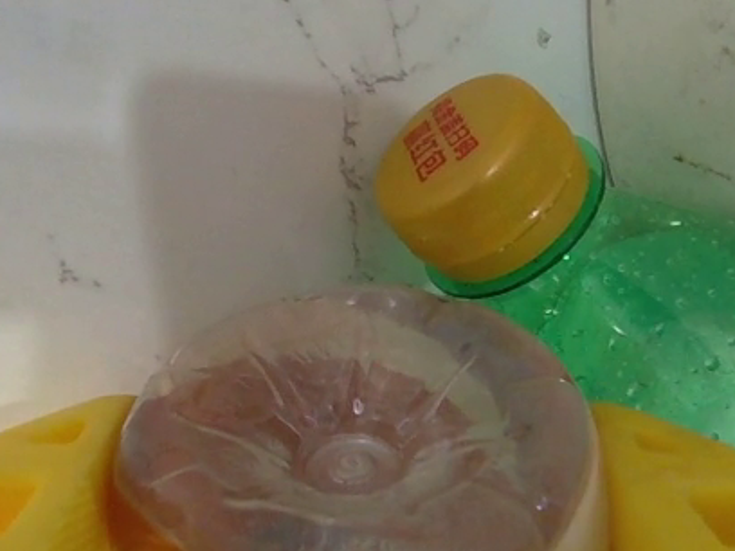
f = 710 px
> Going by depth from the camera, is the point at (633, 103) the nearer one relative to the point at (600, 474)?
nope
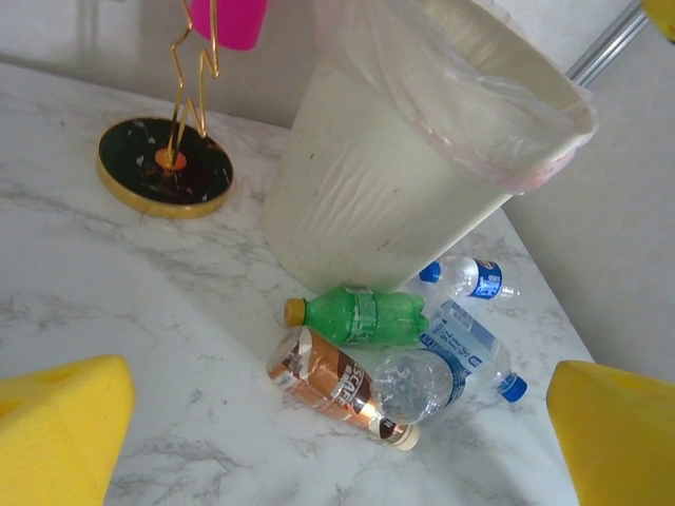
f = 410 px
> Going by depth from the camera, is the point at (40, 356) the nearer one relative to the point at (463, 75)?
nope
